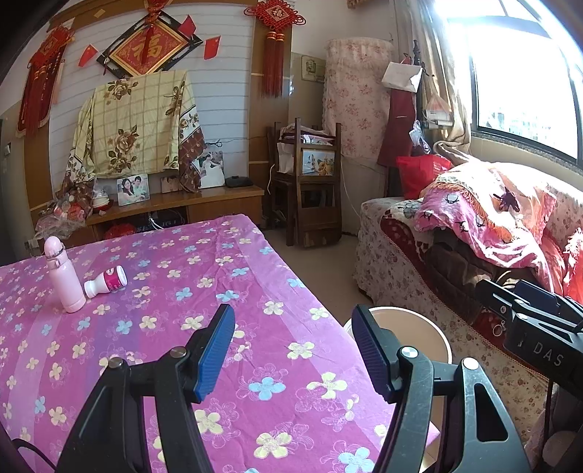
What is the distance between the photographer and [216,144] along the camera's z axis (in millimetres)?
1599

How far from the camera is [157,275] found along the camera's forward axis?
1.530 ft

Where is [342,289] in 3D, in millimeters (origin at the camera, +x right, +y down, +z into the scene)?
(276, 287, 1171)

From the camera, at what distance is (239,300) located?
40.7 cm

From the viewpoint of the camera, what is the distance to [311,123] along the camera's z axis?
6.099 ft

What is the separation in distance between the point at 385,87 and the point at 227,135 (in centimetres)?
129.0

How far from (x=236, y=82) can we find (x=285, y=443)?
6.559 ft

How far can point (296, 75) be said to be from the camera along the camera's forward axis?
5.394ft

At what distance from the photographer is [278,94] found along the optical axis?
1644mm

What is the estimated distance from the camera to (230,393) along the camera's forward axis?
0.742 ft

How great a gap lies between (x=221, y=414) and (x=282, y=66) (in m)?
2.11

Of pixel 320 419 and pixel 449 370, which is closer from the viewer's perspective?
pixel 449 370

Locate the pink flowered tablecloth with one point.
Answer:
[219, 262]

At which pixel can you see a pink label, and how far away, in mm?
(107,283), 364 mm

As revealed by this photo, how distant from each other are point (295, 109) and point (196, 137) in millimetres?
900

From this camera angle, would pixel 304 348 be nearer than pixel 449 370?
No

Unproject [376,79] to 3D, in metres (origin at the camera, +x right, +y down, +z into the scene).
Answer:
(0.653, -1.226, 1.340)

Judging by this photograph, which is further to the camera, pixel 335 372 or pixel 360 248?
pixel 360 248

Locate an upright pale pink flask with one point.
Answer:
(65, 275)

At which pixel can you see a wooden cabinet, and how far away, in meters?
(182,203), 1.357 meters

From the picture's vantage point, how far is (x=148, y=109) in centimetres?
114.9
